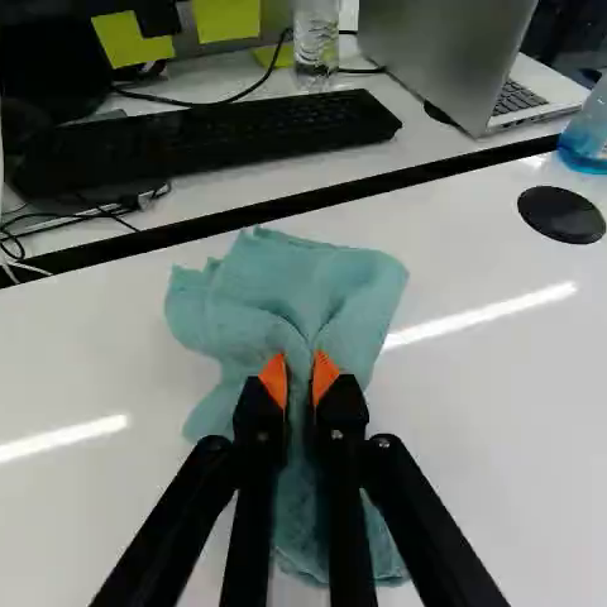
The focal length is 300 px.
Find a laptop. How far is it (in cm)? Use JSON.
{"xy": [453, 57], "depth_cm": 35.9}
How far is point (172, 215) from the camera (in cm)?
32.7
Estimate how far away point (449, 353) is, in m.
0.246
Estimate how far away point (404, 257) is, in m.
0.298
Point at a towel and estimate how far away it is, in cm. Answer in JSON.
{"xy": [275, 283], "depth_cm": 19.1}
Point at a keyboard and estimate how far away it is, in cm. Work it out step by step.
Location: (214, 137)
Endpoints: (14, 170), (385, 107)
Span in the image = √((385 − 14)² + (170 − 107)²) = 376 px
Real span ≈ 43.9 cm
Distance from the camera = focal length × real span ÷ span in the image = 300 × 43.9 ÷ 376 = 35.0 cm
